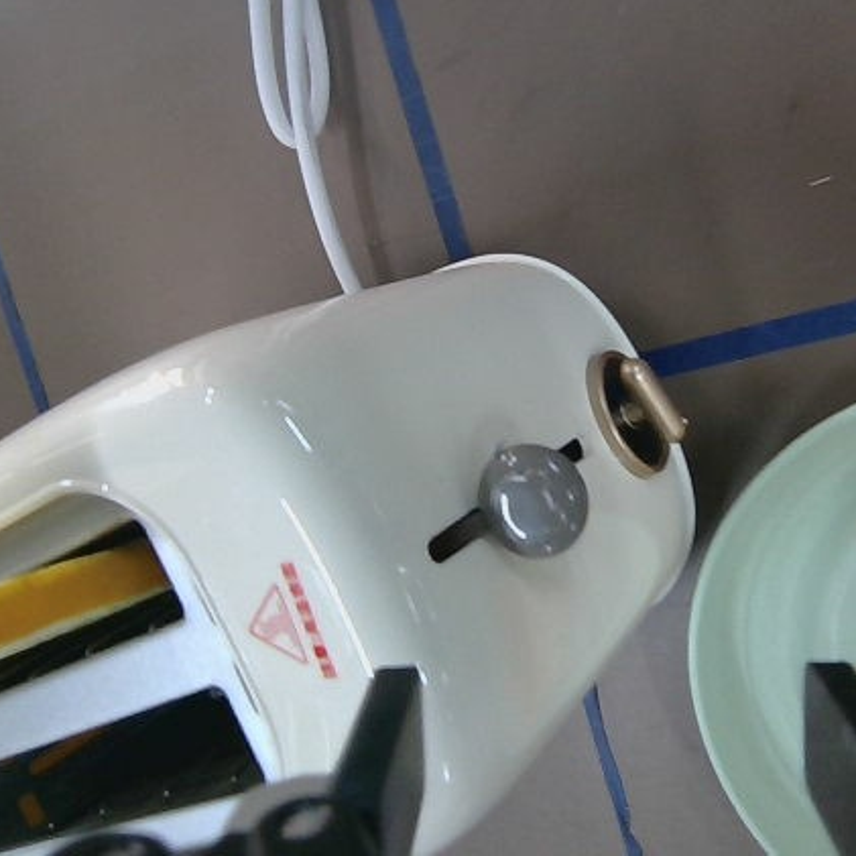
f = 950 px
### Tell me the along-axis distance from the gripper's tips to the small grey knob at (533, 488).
Looks like 3.5 cm.

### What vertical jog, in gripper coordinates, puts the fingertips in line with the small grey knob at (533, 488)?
You'd move 2.9 cm up.

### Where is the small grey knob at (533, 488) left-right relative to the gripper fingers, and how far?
1.3 cm left, roughly.

